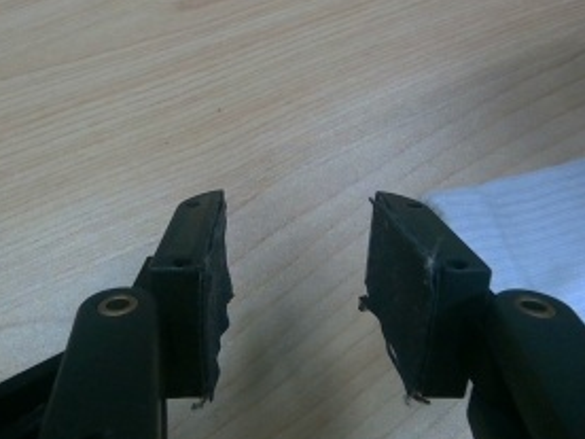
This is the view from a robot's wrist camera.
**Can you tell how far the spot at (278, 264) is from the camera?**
about 138 mm

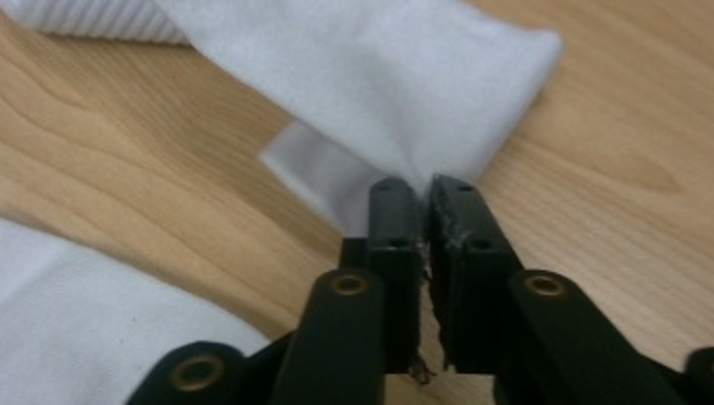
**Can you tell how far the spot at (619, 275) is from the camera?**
about 129 mm

